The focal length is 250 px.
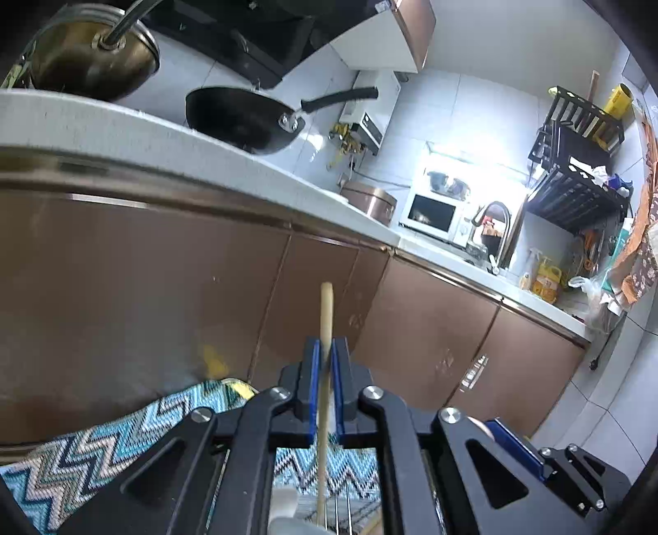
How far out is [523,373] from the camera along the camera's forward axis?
2.178 ft

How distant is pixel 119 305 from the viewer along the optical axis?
7.83 inches

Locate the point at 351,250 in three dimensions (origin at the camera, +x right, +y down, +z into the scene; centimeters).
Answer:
(6.4, -6.7, 62.3)

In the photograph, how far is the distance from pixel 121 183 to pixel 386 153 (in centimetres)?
160.7

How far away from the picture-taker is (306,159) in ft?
3.785

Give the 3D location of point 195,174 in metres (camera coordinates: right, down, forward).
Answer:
(-0.133, -0.105, 0.219)

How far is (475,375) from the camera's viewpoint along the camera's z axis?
763mm

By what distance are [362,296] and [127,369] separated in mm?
712

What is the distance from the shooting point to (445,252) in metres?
1.308

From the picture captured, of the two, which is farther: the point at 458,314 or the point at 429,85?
the point at 429,85

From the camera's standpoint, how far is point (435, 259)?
2.778 feet

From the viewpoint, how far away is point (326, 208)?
44.2cm

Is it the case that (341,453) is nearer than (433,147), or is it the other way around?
(341,453)

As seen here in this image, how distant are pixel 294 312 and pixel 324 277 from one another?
10.7 cm

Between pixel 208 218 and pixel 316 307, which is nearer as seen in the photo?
pixel 208 218

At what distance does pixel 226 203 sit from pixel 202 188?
0.039 metres

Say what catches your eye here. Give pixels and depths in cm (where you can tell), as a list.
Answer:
- microwave (432, 215): 133.7 cm
- white counter (123, 136)
- black wok (242, 119): 43.7 cm
- brass pot (90, 54)
- wooden chopstick (325, 312)

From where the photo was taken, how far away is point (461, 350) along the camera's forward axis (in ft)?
2.612
